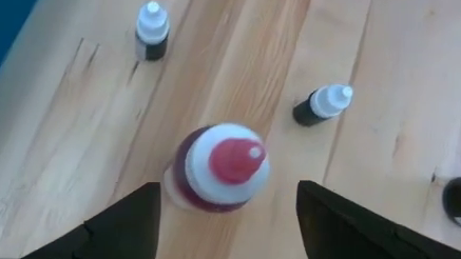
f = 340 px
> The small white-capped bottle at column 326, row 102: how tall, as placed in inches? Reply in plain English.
Its top is 1.9 inches up.
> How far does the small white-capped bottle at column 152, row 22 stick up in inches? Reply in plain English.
I'd say 1.9 inches.
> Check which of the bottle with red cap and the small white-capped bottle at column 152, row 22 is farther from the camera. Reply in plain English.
The small white-capped bottle is more distant.
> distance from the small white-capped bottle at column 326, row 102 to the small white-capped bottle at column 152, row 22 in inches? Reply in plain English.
Estimated: 4.1 inches.
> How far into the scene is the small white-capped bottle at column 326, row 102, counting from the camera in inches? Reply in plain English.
Somewhere near 7.6 inches.
